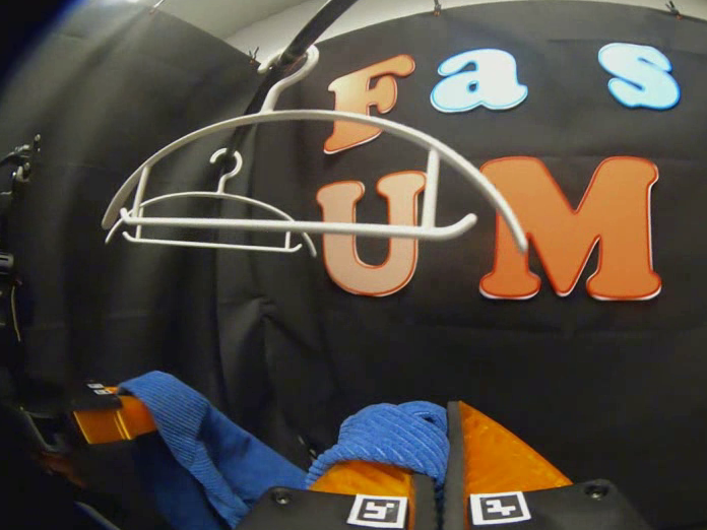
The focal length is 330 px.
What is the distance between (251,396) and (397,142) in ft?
3.211

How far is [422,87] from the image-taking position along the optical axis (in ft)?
2.368

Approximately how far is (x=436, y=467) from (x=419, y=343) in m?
0.656

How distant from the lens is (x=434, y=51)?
72.1cm

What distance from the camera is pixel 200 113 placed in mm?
834

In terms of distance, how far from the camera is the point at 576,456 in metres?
0.464

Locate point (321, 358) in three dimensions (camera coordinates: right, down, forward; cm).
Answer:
(-10.4, 30.8, 92.1)

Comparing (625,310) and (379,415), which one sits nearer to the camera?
(379,415)

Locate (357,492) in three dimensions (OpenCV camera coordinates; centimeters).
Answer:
(-0.4, 7.7, 7.6)

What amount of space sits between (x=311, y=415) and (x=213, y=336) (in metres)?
0.414

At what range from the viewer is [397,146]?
74.6cm

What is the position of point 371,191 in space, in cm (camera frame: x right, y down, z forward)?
(3.9, -20.4, 78.0)

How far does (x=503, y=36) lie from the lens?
0.610 metres

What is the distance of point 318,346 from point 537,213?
0.713m

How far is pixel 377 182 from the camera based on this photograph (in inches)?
30.40

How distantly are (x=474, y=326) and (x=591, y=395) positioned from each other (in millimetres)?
296

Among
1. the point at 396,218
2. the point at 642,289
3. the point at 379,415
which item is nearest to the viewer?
the point at 379,415

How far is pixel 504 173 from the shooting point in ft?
1.909

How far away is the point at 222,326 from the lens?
0.979m

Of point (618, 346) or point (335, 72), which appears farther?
point (335, 72)

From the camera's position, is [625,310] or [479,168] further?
[479,168]

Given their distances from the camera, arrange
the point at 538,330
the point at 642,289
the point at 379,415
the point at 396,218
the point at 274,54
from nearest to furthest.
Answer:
the point at 379,415 → the point at 274,54 → the point at 642,289 → the point at 538,330 → the point at 396,218

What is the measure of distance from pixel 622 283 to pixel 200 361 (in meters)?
1.091
